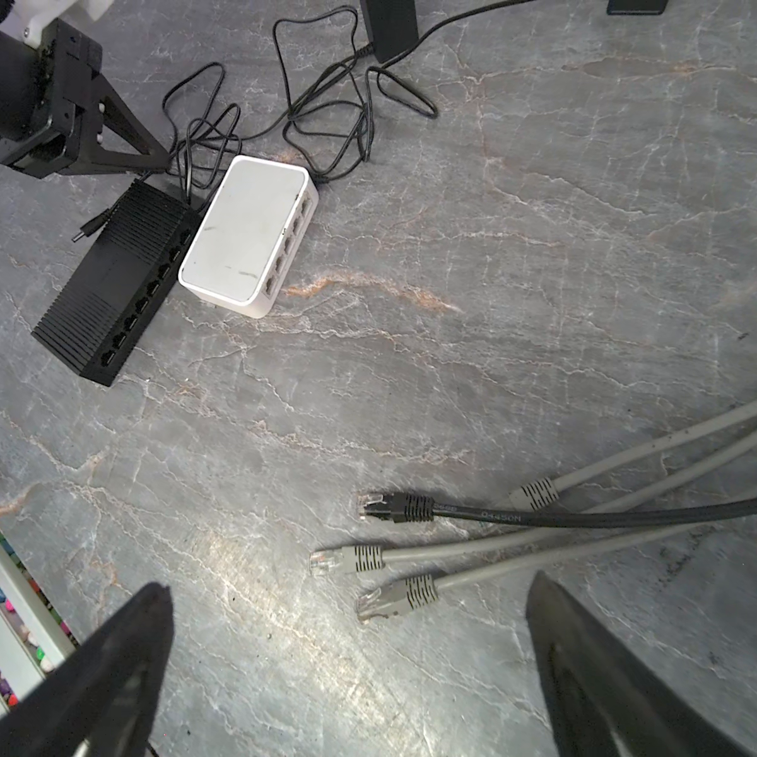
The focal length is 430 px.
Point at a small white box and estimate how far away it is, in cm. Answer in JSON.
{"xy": [261, 209], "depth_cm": 30.2}
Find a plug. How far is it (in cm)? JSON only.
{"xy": [404, 508], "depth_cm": 23.1}
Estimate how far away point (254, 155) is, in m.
0.349
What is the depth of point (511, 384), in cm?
24.4
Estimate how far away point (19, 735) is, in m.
0.061
